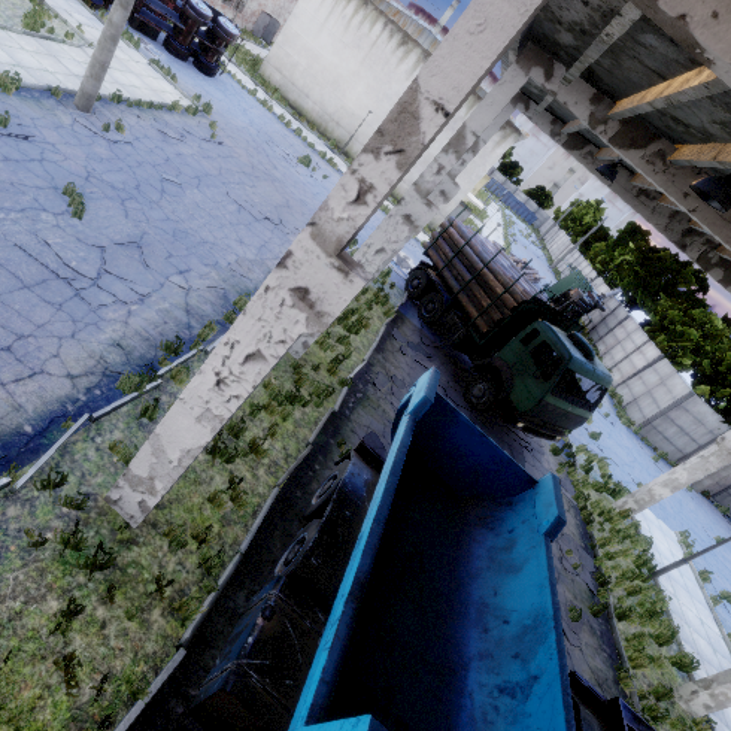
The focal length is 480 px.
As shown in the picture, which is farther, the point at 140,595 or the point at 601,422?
the point at 601,422

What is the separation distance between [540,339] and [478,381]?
250 cm

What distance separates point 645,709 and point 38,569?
12.9 m

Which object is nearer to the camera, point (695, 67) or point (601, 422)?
point (695, 67)

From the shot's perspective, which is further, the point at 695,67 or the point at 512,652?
the point at 512,652

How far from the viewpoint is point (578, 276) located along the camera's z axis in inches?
1543

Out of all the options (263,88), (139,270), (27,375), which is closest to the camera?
(27,375)

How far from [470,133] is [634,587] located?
44.6ft

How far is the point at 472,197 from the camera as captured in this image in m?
34.6

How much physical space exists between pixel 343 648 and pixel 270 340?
273 cm

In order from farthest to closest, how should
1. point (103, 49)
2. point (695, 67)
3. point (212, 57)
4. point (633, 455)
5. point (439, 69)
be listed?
point (633, 455), point (212, 57), point (103, 49), point (695, 67), point (439, 69)

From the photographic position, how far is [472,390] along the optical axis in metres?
16.8

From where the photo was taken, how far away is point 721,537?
86.5 ft

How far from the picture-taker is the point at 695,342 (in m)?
38.9

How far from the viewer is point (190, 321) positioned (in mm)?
10018

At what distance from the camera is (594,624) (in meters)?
12.9

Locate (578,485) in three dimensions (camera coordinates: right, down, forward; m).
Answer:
(7.29, 4.07, 17.82)

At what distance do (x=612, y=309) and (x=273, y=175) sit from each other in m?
35.5

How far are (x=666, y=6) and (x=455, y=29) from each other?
1.30m

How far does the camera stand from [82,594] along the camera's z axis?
5.60 m

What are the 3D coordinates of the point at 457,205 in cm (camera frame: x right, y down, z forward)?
(594, -1075, 3154)

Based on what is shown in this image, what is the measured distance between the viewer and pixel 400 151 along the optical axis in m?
3.76

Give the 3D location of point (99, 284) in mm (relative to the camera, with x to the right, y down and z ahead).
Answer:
(-5265, -1621, 8853)
